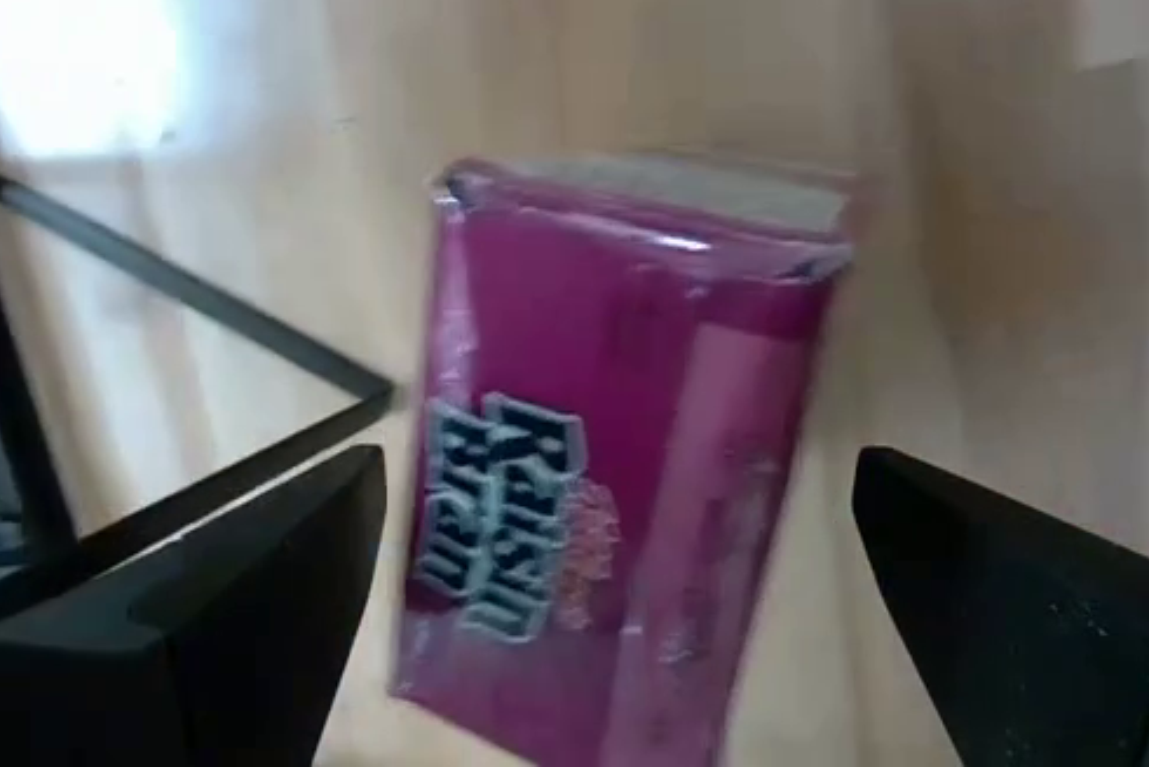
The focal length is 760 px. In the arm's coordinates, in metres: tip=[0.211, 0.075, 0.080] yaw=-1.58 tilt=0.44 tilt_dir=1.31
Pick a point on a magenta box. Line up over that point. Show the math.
Magenta box: pixel (606, 451)
Going straight down, the gripper lands at: (630, 483)
Gap right in the picture ~ 0.007 m, after correcting for the viewing angle (in raw pixels, the point is left of the landing spot)
Gap up in the picture ~ 0.017 m
Picture right, in the arm's axes = (cos(yaw), sin(yaw)) = (cos(-1.58), sin(-1.58)) = (-0.009, -1.000)
Picture up, in the arm's axes = (-sin(yaw), cos(yaw)) = (1.000, -0.009)
Move = gap right * picture right + gap up * picture up = 0.007 * (-0.009, -1.000) + 0.017 * (1.000, -0.009) = (0.017, -0.007) m
Goal = tip + move = (0.211, 0.075) + (0.017, -0.007) = (0.228, 0.068) m
Length of the move = sqrt(0.017**2 + (-0.007)**2) = 0.018 m
Lined up before the move (within 0.02 m)? 0.018 < 0.02, so yes
